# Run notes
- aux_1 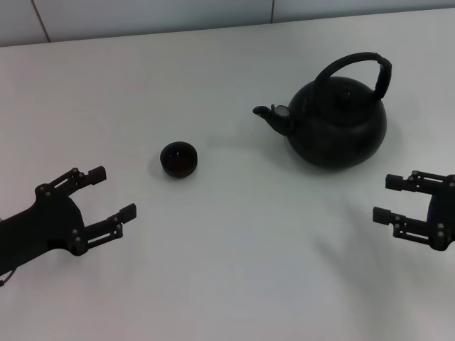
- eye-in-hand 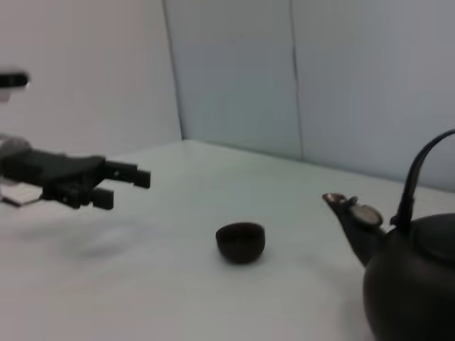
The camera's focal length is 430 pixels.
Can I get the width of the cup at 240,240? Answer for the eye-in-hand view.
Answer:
~48 millimeters
